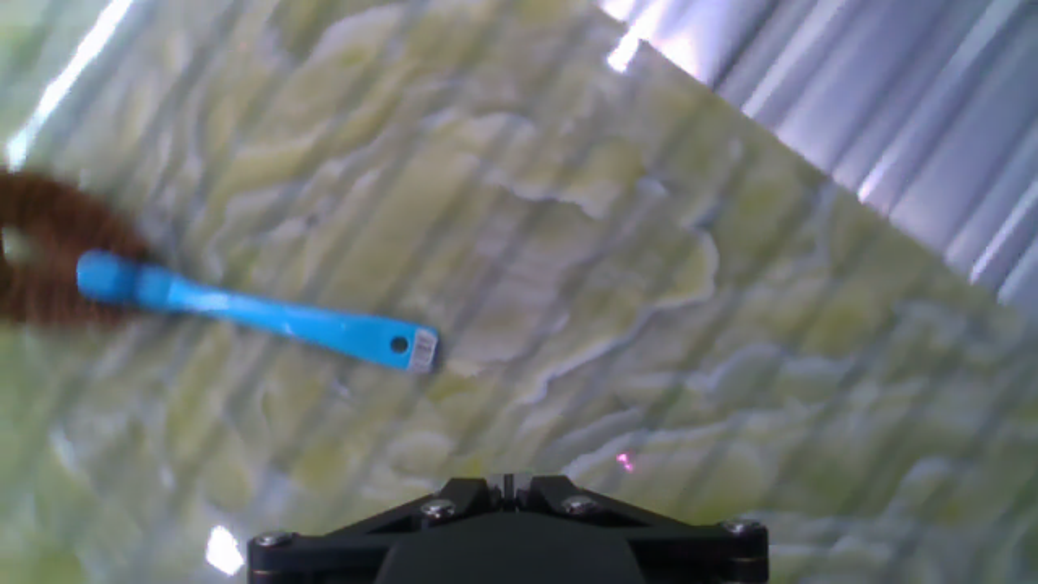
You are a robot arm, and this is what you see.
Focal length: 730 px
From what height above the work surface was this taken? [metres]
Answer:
0.412m
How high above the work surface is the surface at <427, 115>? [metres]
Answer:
0.000m
